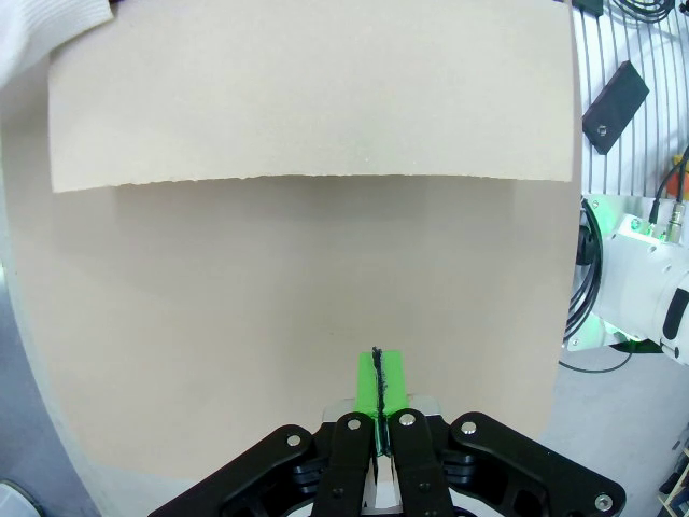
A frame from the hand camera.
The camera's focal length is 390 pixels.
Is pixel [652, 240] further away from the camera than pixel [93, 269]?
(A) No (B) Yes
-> B
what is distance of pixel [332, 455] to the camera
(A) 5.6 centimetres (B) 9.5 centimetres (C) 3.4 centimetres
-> B
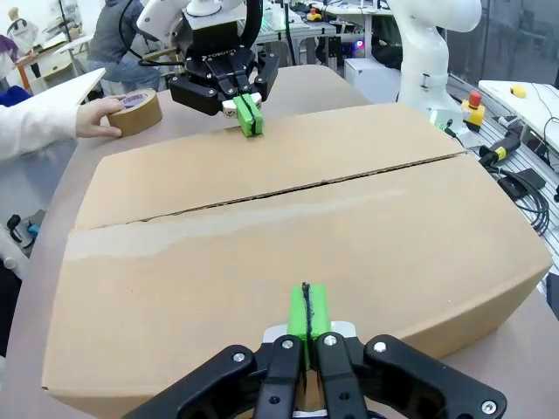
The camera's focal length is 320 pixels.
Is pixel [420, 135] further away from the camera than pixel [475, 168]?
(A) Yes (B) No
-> A
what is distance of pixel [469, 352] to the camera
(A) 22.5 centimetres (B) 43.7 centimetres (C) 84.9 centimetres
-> A
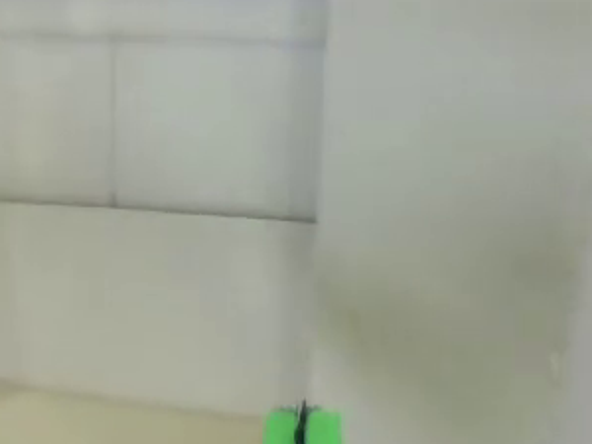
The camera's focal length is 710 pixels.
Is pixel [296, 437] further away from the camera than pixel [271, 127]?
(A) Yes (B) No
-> B
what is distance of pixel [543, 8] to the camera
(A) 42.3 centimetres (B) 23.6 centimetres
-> B
